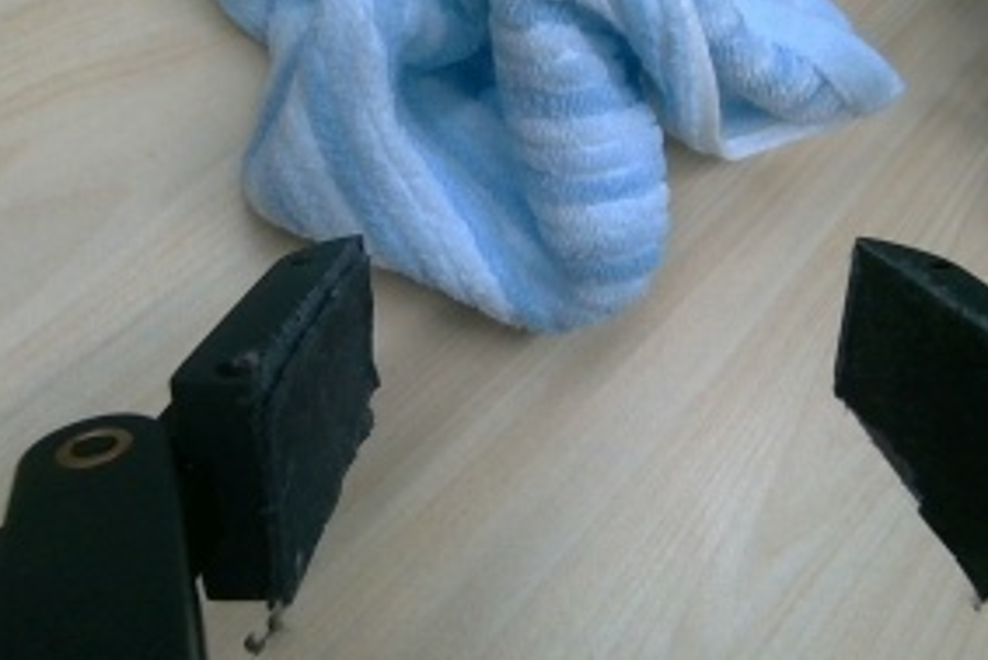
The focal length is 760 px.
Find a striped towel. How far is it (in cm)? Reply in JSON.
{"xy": [518, 5], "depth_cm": 14.1}
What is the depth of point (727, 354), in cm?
20.5
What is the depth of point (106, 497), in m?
0.060
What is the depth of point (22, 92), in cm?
17.3
